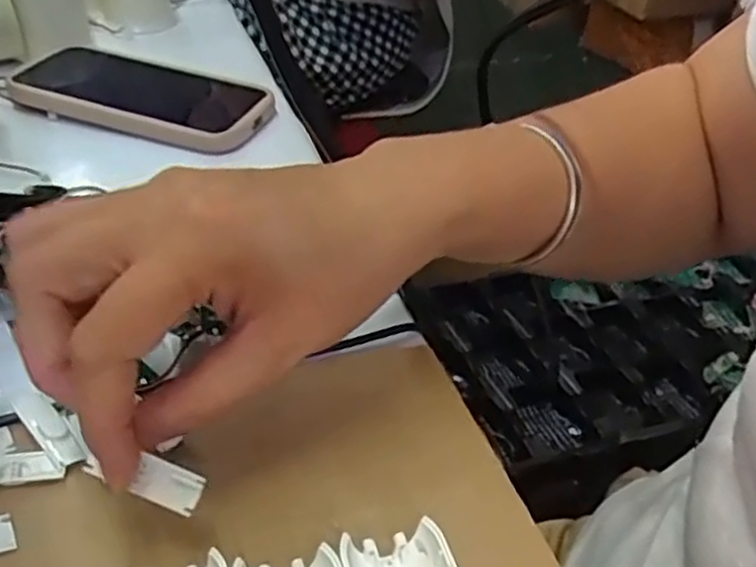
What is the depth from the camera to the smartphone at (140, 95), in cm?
46.8
